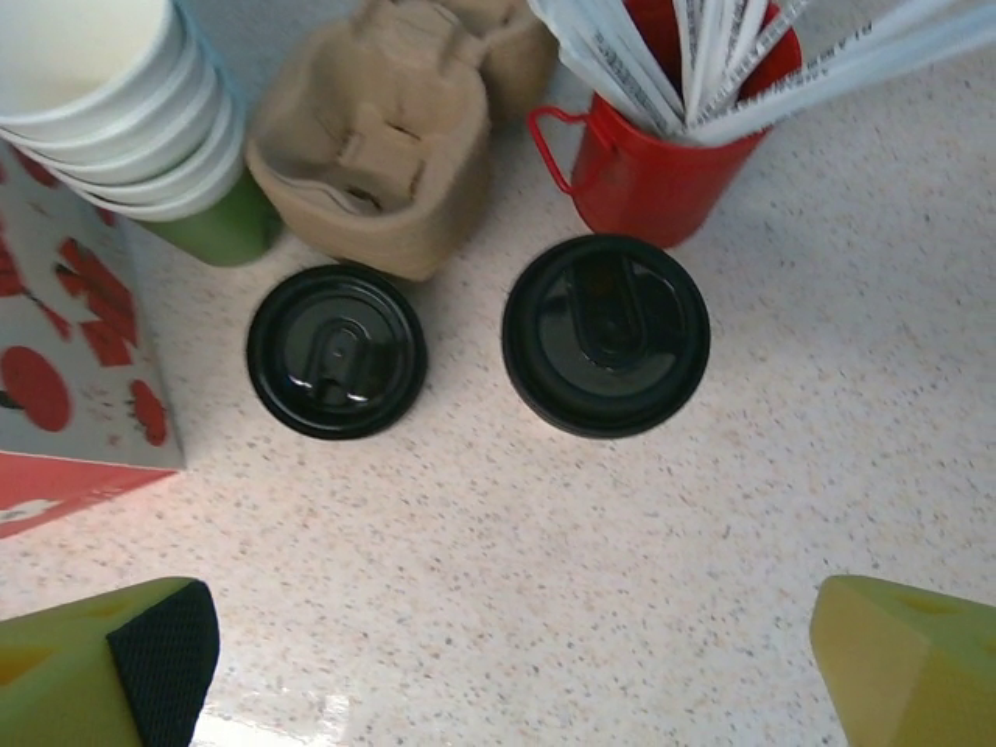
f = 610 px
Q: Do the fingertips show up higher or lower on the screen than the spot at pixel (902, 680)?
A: higher
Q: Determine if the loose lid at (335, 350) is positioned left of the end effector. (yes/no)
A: yes
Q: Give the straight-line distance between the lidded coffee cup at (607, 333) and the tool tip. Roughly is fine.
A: 17 cm
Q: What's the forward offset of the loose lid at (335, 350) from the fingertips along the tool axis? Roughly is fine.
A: 23 cm
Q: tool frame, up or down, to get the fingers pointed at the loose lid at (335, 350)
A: down
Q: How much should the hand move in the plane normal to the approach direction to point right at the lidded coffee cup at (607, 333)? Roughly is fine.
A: right by 4 cm / down by 2 cm
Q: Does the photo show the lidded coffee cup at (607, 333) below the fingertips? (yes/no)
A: no
